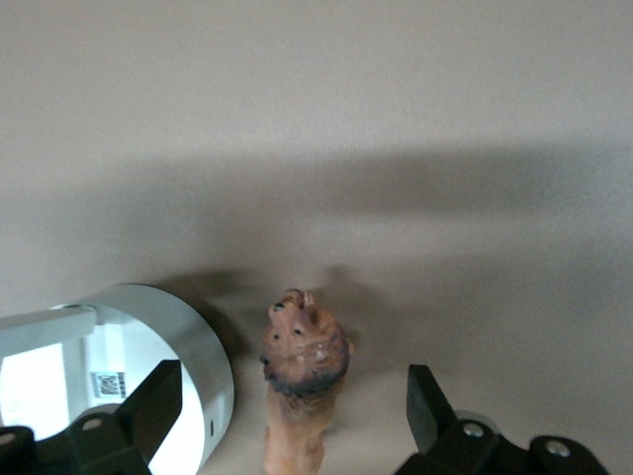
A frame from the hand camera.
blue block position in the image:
No blue block in this image
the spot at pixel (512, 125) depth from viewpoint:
174 mm
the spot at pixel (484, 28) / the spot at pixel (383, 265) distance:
118 mm
